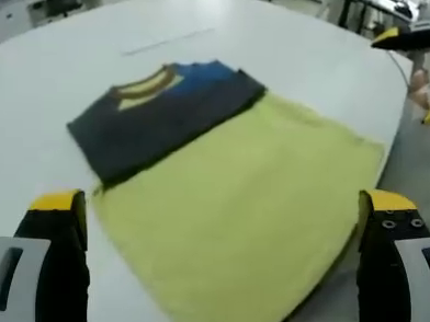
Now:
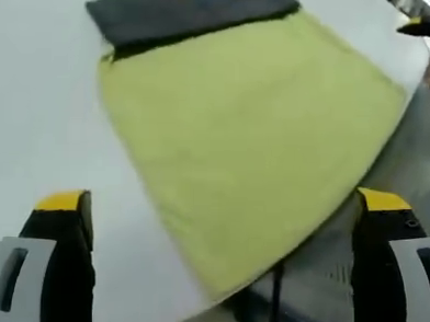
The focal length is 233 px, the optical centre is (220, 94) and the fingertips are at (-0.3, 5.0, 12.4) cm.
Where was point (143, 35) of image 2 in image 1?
[124, 164]
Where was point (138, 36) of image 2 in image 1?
[121, 166]
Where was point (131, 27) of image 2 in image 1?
[112, 155]
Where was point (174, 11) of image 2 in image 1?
[148, 127]
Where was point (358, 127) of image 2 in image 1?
[336, 200]
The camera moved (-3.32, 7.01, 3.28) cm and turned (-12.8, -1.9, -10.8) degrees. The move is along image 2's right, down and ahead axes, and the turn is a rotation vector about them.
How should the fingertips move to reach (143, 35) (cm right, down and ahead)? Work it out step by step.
Same point in image 1: (124, 164)
Lens distortion: too large to triangulate
Depth by eye ~ 25.5 cm
Right of the camera ~ -9.0 cm
Down from the camera ~ -6.9 cm
Offset = (right, down, depth) - fingertips = (-9.0, -6.9, 25.5) - (-0.3, 5.0, 12.4) = (-8.7, -11.9, 13.1) cm
Between the fingers? no
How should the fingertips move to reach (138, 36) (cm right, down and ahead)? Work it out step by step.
Same point in image 1: (121, 166)
Lens distortion: too large to triangulate
Depth by eye ~ 25.2 cm
Right of the camera ~ -9.4 cm
Down from the camera ~ -6.7 cm
Offset = (right, down, depth) - fingertips = (-9.4, -6.7, 25.2) - (-0.3, 5.0, 12.4) = (-9.1, -11.7, 12.8) cm
Between the fingers? no
